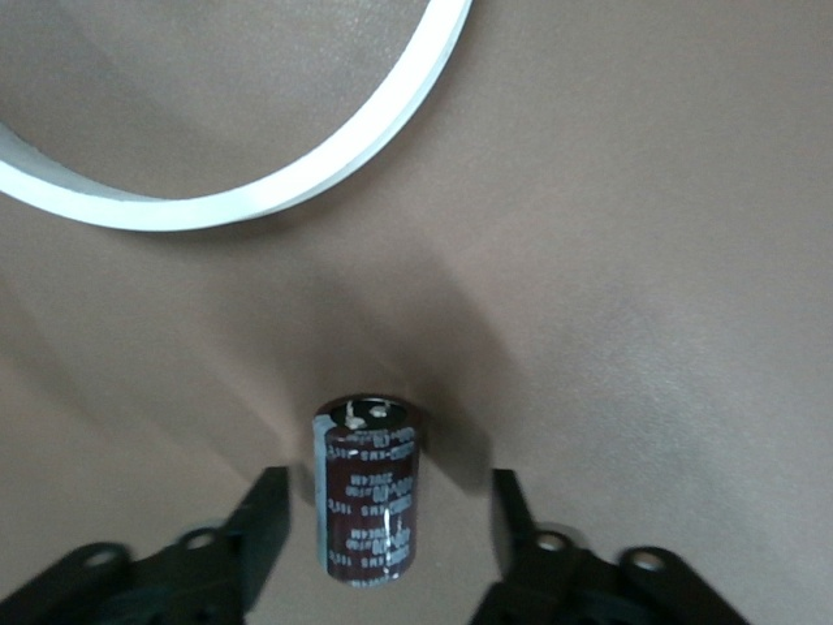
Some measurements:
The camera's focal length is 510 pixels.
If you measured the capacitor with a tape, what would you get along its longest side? Roughly 2.1 inches.
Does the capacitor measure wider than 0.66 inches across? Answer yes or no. Yes.
